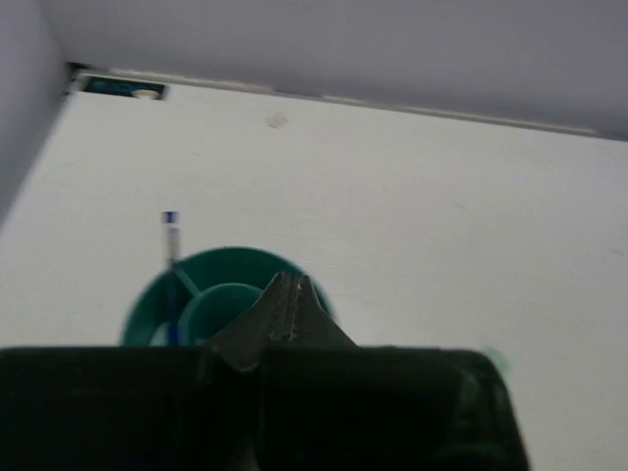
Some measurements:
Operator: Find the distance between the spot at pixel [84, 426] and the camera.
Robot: The depth is 3.0 cm.
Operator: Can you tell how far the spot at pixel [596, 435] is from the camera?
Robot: The depth is 35.5 cm.
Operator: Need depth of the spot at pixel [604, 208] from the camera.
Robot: Looks like 52.1 cm.
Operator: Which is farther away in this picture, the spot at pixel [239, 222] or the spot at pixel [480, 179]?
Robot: The spot at pixel [480, 179] is further.
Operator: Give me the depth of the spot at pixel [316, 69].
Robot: 55.8 cm, roughly.
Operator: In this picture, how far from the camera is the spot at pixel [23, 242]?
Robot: The spot at pixel [23, 242] sits about 38.1 cm away.
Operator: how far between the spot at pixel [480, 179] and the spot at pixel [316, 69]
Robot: Roughly 27.9 cm.
